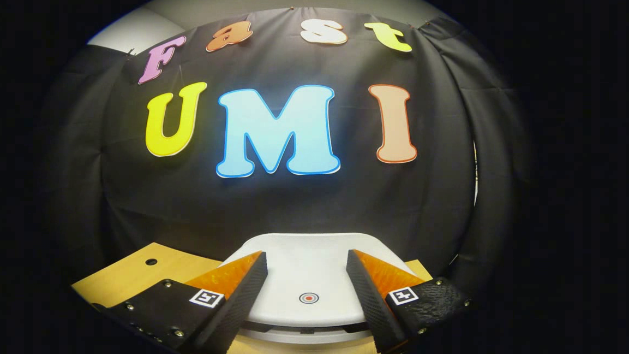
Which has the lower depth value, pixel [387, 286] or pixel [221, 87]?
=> Pixel [387, 286].
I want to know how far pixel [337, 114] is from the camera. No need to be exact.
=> 47 centimeters.
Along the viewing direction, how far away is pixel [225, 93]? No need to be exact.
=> 45 centimeters.
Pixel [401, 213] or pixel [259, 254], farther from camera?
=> Pixel [401, 213].
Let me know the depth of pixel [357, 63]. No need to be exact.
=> 46 centimeters.
